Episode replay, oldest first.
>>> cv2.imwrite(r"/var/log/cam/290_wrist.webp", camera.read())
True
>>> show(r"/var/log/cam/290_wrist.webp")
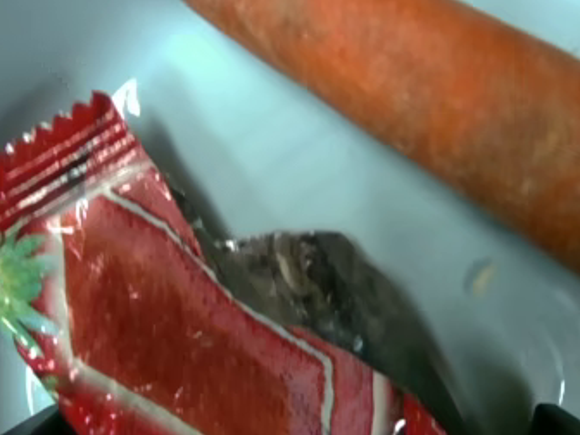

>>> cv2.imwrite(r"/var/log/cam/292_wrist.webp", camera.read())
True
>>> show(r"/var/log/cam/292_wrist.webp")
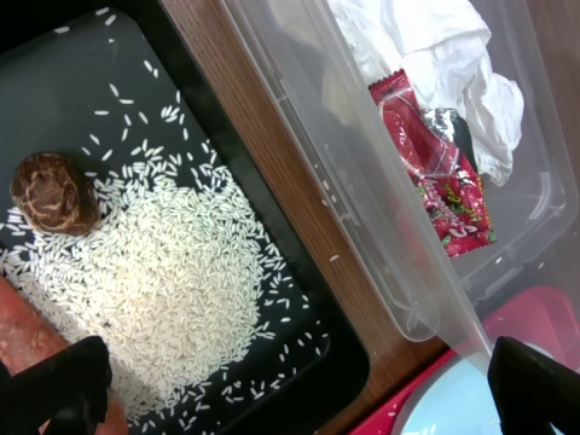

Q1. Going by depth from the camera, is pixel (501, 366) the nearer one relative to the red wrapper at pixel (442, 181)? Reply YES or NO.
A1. YES

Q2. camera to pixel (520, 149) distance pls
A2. 29.2 centimetres from the camera.

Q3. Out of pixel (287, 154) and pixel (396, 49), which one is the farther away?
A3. Probably pixel (287, 154).

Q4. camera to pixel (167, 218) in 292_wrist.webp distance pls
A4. About 22.6 centimetres from the camera.

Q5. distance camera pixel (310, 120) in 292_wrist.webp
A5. Looks like 23.2 centimetres.

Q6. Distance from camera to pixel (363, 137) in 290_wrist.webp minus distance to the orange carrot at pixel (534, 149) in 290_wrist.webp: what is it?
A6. By about 2.6 centimetres.

